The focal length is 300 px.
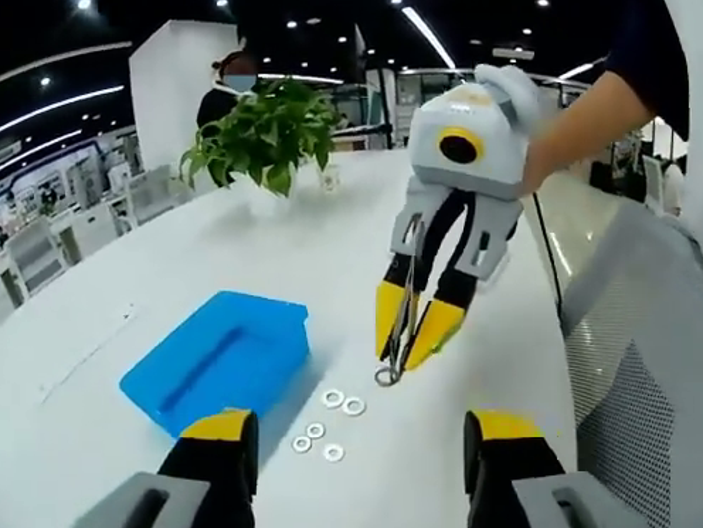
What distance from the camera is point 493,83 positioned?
0.146m

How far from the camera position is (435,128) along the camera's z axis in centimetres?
15.3

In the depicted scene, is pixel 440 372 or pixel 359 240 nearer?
pixel 440 372

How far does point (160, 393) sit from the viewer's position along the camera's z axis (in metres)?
0.230

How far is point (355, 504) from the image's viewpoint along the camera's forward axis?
0.153 m

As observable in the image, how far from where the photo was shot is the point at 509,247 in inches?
18.04

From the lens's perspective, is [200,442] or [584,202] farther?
[584,202]

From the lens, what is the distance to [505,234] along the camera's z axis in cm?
17.2

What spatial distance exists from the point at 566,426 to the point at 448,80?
577.2 centimetres

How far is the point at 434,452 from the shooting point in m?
0.183

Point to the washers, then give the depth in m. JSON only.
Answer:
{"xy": [332, 400], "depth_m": 0.238}

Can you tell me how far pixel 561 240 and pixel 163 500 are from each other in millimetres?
3137

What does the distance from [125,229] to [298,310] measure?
9.026 feet

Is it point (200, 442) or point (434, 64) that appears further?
point (434, 64)

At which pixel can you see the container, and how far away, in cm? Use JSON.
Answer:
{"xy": [218, 358], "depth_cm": 29.0}

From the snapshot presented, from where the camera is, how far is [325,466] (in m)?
0.182

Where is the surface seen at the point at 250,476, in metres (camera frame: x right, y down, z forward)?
(-0.035, 0.070, 0.077)

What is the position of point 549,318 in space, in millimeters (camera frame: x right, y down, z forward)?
(232, 61, 291)

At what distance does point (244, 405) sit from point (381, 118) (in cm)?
206.9
